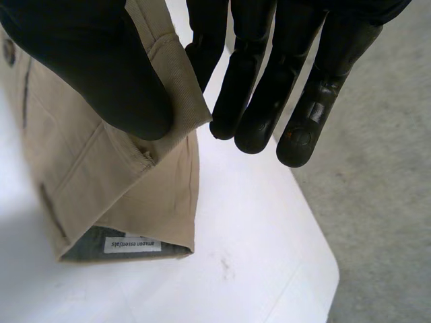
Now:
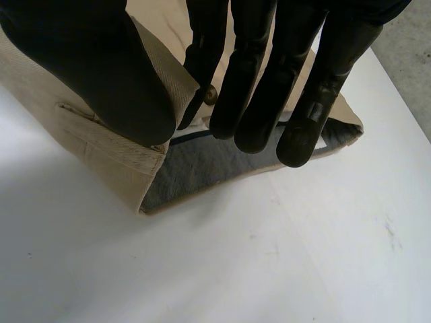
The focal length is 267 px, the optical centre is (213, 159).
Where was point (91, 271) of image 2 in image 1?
out of view
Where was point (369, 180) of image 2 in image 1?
[214, 219]
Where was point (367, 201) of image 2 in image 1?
[206, 239]
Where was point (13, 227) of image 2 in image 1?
out of view
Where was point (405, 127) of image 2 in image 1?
[270, 167]
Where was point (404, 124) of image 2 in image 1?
[270, 165]
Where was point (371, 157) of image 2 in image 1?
[223, 198]
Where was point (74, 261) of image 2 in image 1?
out of view
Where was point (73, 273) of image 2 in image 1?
out of view
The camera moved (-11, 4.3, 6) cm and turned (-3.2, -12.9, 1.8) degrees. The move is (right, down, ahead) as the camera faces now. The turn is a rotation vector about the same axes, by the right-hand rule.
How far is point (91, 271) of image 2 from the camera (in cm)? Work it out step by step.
In image 1: out of view, so can't triangulate
Depth by eye ≈ 14.4 cm
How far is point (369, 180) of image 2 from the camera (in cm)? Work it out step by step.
In image 1: (214, 219)
Lens distortion: small
Corrected for the turn = (214, 219) rotated by (3.2, 12.9, -1.8) degrees = (277, 204)
Parallax in x = 277 − 369 = -92 px
Pixels from centre = 277 − 213 = 64 px
Depth = (focal length × move right − pixels from centre × move ahead) / parallax = (267 × (-11) − 64 × 6) / (-92) = (-2937 − 384) / (-92) = -3321 / (-92) = 36.1 cm
